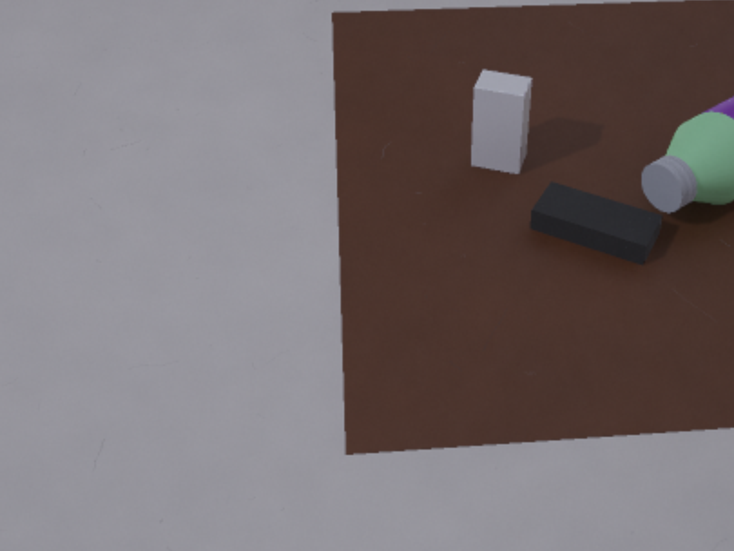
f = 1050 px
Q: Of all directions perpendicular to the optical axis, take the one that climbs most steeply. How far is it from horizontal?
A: 47 deg
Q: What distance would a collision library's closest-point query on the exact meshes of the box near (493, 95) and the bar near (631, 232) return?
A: 1.2 inches
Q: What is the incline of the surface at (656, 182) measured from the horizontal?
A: 90 deg
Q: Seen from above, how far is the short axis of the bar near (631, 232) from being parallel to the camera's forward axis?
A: 30 deg
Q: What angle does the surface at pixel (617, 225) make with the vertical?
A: 89 deg
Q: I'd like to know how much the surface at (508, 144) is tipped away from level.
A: 90 deg
